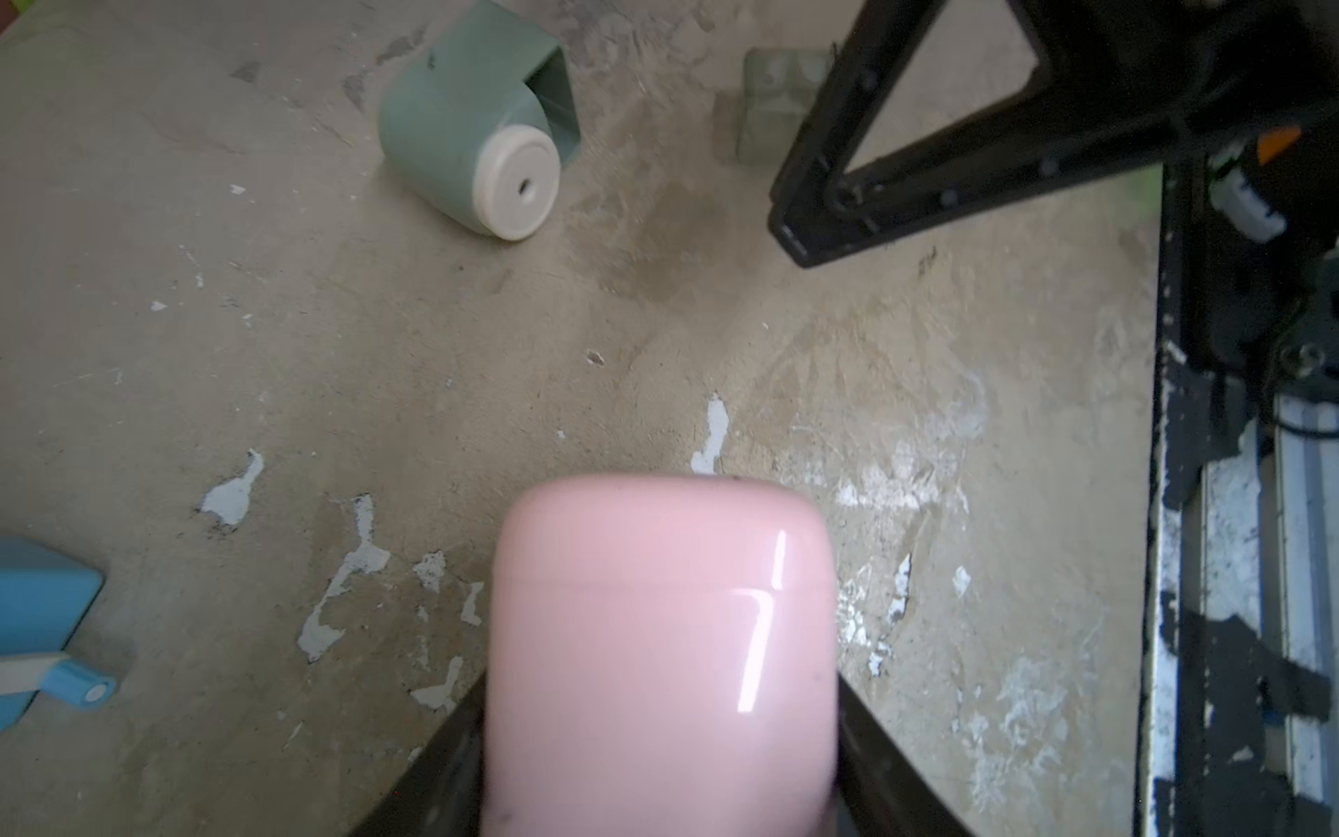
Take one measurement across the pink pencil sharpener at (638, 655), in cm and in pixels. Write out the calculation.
True span ≈ 5.0 cm
Endpoints: (488, 655), (836, 655)
Apparent span = 836 − 488 = 348 px
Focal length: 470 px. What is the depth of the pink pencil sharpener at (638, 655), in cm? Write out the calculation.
Distance from the camera = focal length × true span / apparent span = 470 × 5.0 / 348 = 6.8 cm
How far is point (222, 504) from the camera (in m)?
0.206
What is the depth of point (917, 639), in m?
0.187
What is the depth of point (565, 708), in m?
0.063
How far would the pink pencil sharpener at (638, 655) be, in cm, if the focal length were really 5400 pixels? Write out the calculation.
Distance from the camera = focal length × true span / apparent span = 5400 × 5.0 / 348 = 77.6 cm
